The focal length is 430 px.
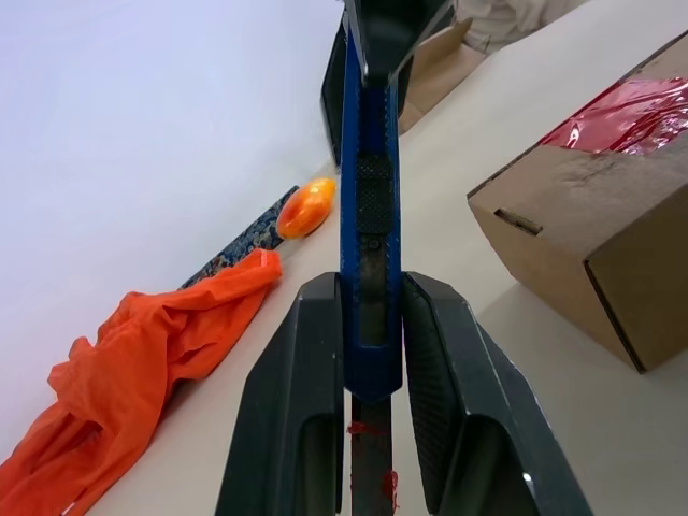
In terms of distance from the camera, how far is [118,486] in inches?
14.74

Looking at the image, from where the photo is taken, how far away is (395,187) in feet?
0.328

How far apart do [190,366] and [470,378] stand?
1.382ft

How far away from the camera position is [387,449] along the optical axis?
90 millimetres

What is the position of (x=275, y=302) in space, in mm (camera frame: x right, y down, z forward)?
(-75, 47, 469)

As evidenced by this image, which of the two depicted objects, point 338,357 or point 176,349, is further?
point 176,349

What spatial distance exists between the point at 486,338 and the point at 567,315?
0.121 meters

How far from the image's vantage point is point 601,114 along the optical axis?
0.591 ft

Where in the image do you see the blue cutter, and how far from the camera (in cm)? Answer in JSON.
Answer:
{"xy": [369, 204], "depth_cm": 9.8}

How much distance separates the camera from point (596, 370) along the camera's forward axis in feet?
0.493

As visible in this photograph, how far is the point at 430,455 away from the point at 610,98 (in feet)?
0.614

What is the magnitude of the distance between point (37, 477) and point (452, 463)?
47.8cm

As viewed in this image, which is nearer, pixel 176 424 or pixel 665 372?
pixel 665 372

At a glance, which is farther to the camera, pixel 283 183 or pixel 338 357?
pixel 283 183

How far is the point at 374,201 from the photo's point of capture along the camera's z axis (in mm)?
98

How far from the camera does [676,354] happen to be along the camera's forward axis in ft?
0.448

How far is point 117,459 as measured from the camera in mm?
394

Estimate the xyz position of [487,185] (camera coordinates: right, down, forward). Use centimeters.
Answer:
(6.8, -3.5, 20.0)
